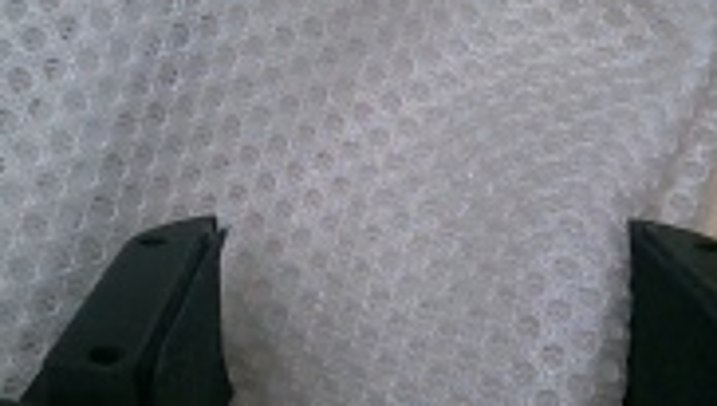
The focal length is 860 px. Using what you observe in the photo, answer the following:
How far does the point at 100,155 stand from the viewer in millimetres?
98

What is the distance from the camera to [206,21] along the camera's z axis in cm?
10.3

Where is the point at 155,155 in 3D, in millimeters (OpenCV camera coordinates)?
(-23, -5, 100)

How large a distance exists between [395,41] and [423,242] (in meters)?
0.025

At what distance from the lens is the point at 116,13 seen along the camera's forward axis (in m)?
0.110

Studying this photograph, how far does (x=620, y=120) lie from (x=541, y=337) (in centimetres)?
2.8

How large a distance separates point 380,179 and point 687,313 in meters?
0.038

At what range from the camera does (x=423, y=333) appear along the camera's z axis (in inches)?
3.79

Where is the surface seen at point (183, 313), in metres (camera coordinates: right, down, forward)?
(-0.016, 0.010, 0.076)

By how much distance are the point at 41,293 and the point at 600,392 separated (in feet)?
0.206

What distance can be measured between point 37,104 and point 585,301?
0.218 feet

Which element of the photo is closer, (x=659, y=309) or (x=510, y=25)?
(x=659, y=309)

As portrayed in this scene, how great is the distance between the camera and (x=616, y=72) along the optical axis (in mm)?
105

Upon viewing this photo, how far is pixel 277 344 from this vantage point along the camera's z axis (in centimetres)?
9.6

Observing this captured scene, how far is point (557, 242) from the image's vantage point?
0.321 ft

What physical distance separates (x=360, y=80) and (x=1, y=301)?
4.8cm

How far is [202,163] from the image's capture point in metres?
0.101

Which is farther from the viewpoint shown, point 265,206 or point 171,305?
point 265,206

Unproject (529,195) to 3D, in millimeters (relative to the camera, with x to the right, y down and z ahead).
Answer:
(20, -1, 100)

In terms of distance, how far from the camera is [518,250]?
98mm

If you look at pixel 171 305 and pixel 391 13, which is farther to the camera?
pixel 391 13
